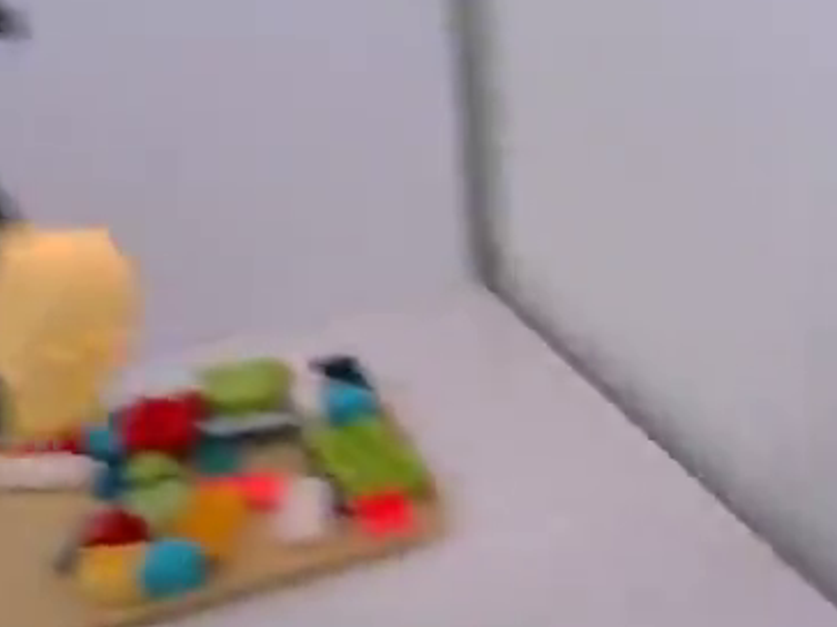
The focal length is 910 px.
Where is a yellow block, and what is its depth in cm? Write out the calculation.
Position in the image: (51, 293)
Endpoints: (40, 436), (58, 231)
Span in the image = sqrt((58 - 40)^2 + (436 - 231)^2) = 206 px
Physical span ≈ 5.1 cm
Distance from the camera = focal length * physical span / span in the image = 910 * 5.1 / 206 = 22.5 cm
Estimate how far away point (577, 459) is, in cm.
65.3
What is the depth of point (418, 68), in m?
0.839
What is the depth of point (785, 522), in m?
0.574
